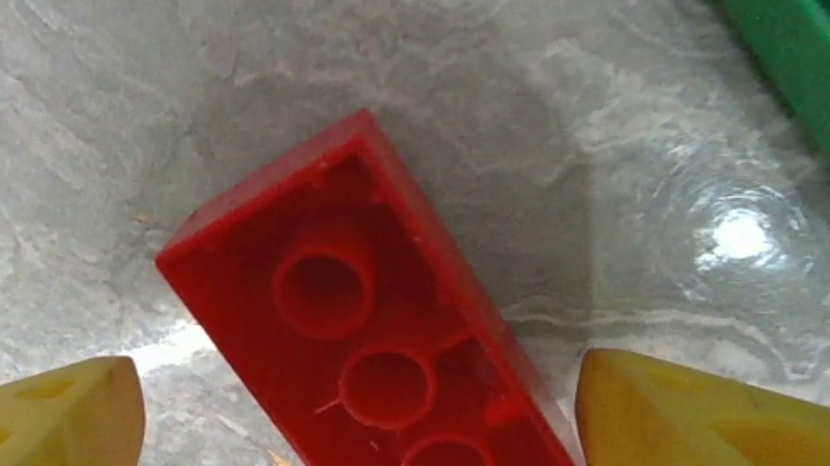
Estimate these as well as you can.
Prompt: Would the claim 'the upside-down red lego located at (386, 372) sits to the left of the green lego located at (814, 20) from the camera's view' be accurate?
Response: Yes.

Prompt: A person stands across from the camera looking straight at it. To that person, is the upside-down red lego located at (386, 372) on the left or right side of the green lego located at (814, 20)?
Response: Right.

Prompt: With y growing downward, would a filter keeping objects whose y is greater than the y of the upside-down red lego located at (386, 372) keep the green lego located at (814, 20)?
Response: No.

